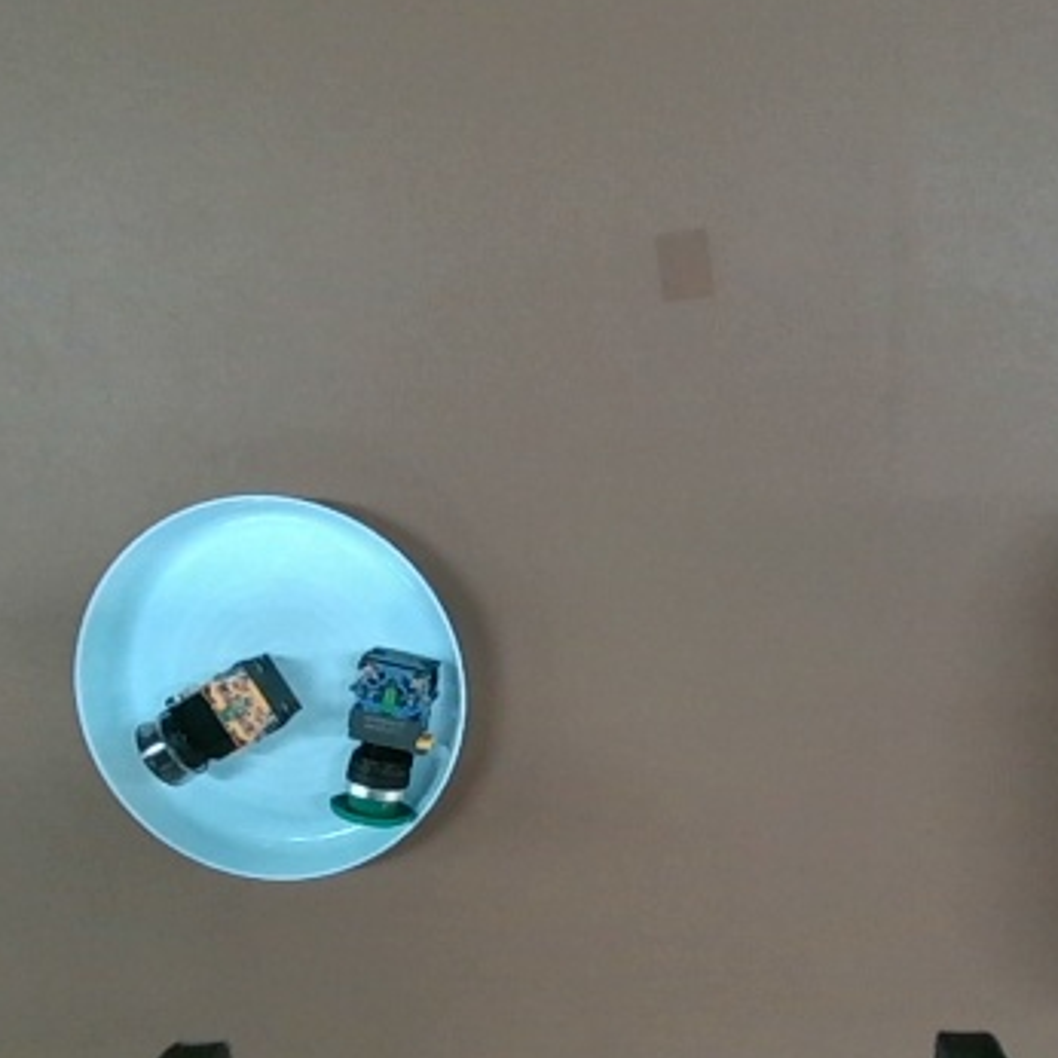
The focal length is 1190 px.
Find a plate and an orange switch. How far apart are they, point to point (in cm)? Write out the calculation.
Plate: at (264, 588), depth ≈ 56.2 cm
Orange switch: at (218, 726), depth ≈ 54.7 cm
Gap in the image plane ≈ 6.6 cm
Depth gap = 56.2 - 54.7 = 1.5 cm
Straight-line distance = √(gap in the image plane² + depth gap²) = √(6.6² + 1.5²) = 6.8 cm
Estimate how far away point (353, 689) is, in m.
0.541
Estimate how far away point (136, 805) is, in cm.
56.7
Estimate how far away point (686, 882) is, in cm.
58.1
